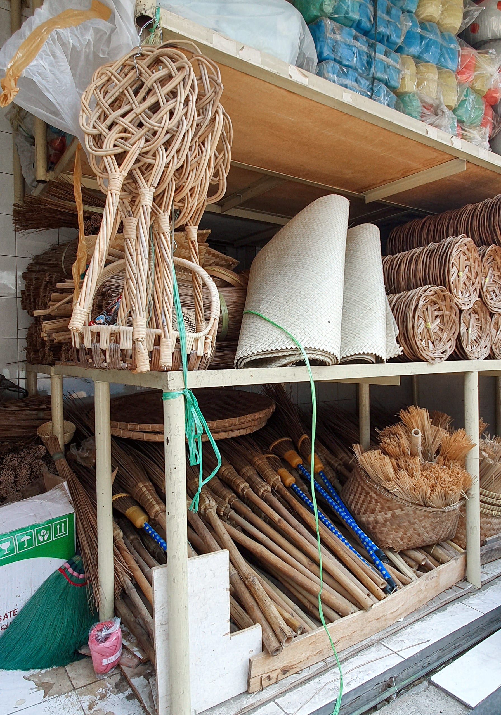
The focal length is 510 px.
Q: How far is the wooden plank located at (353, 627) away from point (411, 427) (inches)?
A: 27.0
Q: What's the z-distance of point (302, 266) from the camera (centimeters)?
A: 142.0
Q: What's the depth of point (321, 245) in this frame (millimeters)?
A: 1459
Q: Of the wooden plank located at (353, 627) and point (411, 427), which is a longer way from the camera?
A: point (411, 427)
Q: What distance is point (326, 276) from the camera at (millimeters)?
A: 1405
